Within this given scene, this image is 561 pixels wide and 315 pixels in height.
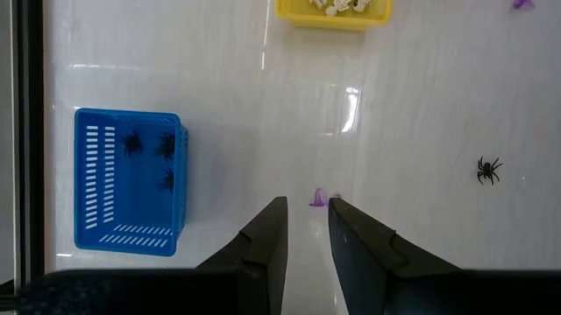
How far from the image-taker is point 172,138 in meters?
0.341

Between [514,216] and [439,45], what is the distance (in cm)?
22.3

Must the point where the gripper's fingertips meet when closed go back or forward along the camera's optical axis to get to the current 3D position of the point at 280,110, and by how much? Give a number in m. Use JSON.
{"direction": "forward", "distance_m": 0.229}

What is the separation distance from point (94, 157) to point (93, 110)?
0.056 metres

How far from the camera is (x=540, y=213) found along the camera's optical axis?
0.334 m

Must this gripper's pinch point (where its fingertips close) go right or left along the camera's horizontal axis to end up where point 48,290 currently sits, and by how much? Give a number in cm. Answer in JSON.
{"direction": "left", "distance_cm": 3.9}

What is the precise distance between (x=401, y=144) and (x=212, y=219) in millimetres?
246

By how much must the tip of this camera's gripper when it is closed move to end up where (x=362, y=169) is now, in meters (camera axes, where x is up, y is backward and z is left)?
(0.008, -0.230, -0.085)

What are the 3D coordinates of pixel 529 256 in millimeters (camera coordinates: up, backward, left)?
(-117, -339, -297)

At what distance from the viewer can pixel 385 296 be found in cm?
6.1

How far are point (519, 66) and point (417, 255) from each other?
37.3 cm

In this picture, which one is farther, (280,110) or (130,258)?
(130,258)

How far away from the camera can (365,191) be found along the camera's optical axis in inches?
13.46

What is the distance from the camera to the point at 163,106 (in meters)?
0.345

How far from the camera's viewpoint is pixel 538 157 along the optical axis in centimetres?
32.8

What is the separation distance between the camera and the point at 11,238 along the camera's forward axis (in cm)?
36.8

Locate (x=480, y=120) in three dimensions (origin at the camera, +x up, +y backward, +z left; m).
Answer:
(0.047, -0.327, -0.230)

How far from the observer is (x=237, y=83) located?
338mm

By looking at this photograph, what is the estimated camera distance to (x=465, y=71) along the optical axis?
32.3cm

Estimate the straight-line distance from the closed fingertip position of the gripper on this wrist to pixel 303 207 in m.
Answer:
0.241

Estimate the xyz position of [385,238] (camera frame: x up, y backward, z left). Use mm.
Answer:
(-20, -72, -26)

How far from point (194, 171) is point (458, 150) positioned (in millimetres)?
317

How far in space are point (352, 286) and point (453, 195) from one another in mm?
316

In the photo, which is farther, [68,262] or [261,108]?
[68,262]

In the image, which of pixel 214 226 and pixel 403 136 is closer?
pixel 403 136
